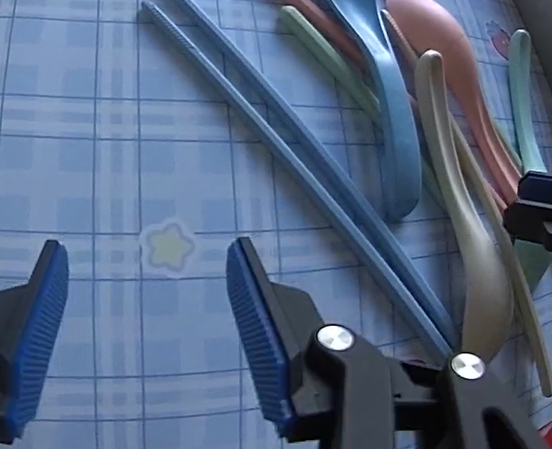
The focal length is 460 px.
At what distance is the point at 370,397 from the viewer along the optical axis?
0.074m

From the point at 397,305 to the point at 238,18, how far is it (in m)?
0.140

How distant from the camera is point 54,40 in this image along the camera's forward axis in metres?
0.152

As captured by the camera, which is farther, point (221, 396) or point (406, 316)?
point (406, 316)

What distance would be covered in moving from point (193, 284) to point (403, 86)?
118 millimetres

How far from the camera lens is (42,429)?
13.3cm

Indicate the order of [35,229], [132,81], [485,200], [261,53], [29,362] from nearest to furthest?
[29,362] → [35,229] → [132,81] → [261,53] → [485,200]

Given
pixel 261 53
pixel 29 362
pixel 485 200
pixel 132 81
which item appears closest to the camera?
pixel 29 362

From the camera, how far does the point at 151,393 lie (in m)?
0.150

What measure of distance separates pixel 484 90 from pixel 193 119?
0.171 meters

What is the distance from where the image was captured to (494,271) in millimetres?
193

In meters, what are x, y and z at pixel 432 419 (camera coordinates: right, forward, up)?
(0.032, 0.081, -0.038)

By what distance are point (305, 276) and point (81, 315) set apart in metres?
0.083

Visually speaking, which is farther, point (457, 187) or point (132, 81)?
point (457, 187)

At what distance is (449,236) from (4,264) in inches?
7.42

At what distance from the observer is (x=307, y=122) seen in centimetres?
18.8

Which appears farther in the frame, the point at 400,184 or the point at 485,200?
the point at 485,200

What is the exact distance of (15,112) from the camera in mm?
142

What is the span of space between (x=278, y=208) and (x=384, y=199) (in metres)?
0.051

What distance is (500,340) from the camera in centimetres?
19.5

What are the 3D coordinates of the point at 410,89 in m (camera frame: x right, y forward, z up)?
(0.066, 0.207, 0.060)

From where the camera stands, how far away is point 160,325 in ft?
0.506

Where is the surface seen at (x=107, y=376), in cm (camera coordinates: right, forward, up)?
(-5.4, 14.5, -5.4)
